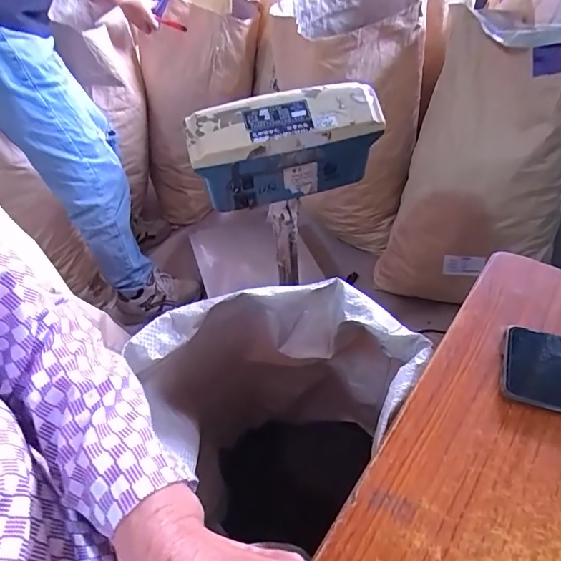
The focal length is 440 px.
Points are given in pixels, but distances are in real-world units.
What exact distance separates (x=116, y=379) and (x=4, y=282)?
0.321 ft

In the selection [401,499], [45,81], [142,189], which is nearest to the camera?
[401,499]

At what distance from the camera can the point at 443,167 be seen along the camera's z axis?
977mm

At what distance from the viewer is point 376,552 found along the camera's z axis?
0.981ft

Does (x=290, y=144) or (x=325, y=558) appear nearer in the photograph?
(x=325, y=558)

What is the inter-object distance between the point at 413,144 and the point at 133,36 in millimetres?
837

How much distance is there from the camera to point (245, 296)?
51.0 cm

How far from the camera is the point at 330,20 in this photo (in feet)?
3.667

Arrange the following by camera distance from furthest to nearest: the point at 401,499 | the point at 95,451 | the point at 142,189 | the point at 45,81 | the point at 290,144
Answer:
the point at 142,189
the point at 45,81
the point at 290,144
the point at 401,499
the point at 95,451

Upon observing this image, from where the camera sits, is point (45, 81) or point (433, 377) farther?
point (45, 81)

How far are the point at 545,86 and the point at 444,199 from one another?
28.5 cm

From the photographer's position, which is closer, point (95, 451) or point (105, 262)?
point (95, 451)

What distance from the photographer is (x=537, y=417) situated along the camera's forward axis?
350 mm

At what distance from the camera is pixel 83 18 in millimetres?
1259

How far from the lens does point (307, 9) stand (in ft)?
3.535

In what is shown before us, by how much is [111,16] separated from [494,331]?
127.2cm

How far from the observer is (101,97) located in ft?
3.770

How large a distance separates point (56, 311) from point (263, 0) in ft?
3.867

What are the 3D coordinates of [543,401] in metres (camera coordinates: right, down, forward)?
(0.213, 0.098, 0.354)

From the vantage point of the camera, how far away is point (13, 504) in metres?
0.246

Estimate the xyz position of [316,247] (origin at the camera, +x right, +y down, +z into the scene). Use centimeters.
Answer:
(11.9, -10.7, 144.0)

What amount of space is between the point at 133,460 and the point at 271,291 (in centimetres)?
27.6

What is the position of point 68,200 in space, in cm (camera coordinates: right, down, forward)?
(-47.6, -17.9, 98.0)
